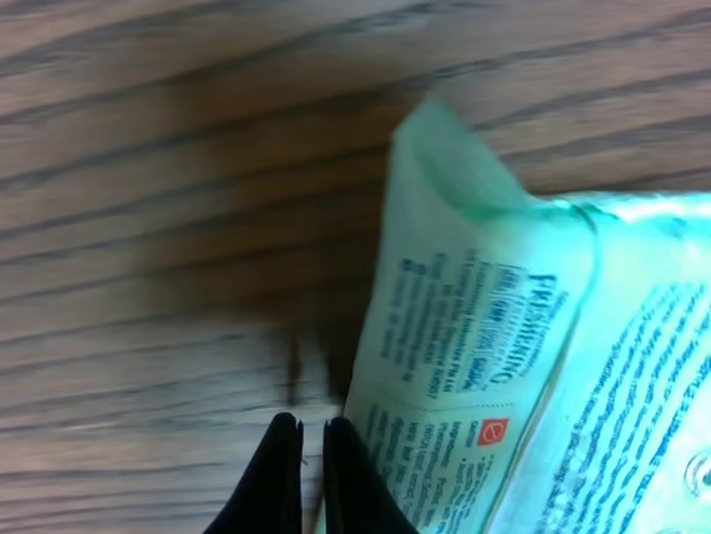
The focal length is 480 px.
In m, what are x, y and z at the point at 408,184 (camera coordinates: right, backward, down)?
(0.009, -0.088, -0.015)

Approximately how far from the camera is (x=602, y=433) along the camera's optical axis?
0.099 meters

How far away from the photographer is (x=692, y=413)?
0.099 m

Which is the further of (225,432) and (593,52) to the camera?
(225,432)

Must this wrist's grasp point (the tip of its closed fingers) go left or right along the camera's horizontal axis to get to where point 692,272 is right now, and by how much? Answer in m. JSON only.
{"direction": "right", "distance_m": 0.065}

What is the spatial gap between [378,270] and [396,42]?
4.1 centimetres

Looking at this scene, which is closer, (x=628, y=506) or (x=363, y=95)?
(x=363, y=95)

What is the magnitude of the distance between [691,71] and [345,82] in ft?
0.202

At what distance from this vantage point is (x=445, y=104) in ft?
0.286

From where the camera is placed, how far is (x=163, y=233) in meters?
0.091

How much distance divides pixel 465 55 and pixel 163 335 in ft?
0.260

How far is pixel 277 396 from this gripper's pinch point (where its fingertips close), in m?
0.016

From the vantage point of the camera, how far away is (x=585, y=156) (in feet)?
0.302

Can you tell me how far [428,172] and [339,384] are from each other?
0.160 feet

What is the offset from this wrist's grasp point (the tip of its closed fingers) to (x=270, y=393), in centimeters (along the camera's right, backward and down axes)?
(-1.3, -0.9, -0.7)

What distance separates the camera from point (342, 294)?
98mm

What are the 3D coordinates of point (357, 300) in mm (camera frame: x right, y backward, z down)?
(0, -98, 7)

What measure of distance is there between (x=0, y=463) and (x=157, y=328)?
5.3 cm

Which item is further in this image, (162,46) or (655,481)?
(655,481)

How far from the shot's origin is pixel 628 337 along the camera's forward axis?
3.61 inches

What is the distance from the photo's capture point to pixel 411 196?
0.286 feet

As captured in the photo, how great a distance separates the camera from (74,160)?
0.085 metres

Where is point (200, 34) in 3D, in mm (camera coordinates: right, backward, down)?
(-27, -80, -40)

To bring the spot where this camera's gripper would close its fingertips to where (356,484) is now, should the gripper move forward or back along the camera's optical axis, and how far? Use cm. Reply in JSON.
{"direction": "back", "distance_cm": 2.8}

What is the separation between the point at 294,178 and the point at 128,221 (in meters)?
0.033
